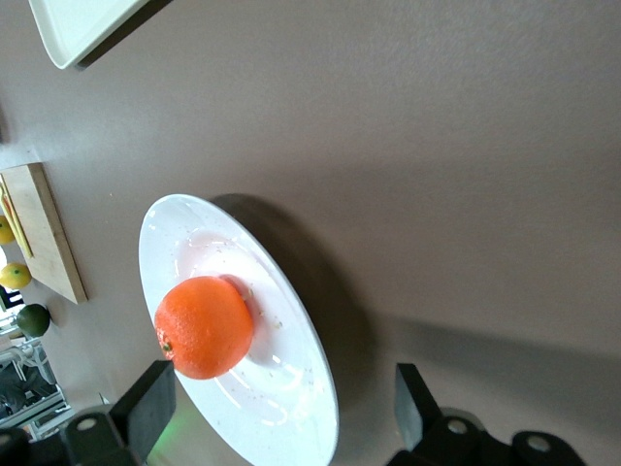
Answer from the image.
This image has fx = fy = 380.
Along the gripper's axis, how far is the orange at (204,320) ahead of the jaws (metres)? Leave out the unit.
0.093
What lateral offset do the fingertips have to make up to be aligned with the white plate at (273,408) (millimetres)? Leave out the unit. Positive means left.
+20
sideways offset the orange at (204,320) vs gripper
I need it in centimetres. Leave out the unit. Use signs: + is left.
+6.3
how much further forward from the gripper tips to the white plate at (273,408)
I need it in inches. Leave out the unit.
4.9
